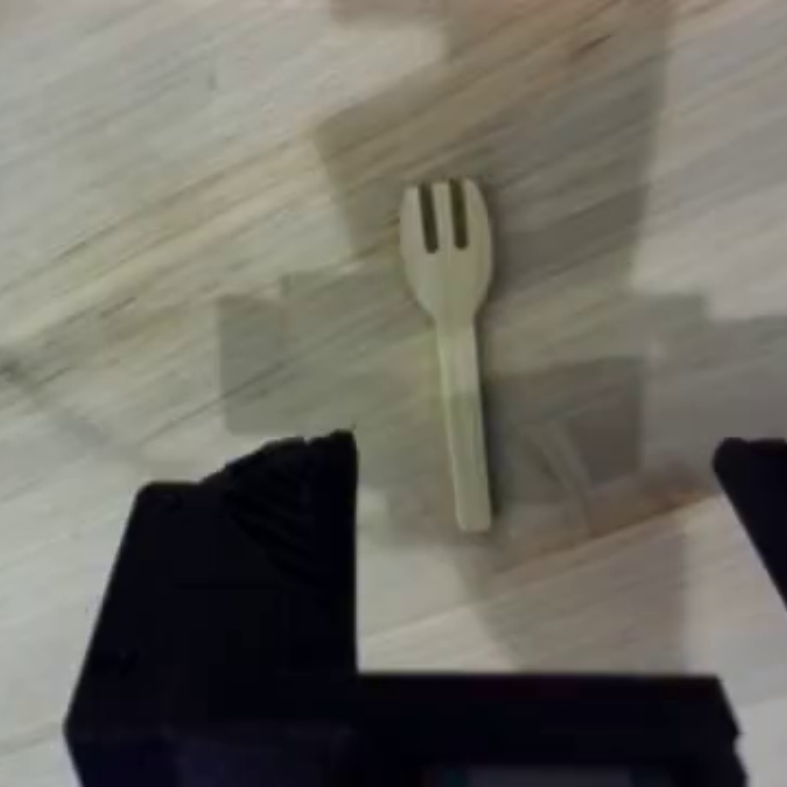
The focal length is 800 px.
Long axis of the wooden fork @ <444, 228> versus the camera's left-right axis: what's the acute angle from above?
87 deg

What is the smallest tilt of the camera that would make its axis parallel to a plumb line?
22 deg

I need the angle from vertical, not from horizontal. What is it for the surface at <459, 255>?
87 deg

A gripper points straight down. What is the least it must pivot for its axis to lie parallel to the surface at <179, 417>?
90 deg

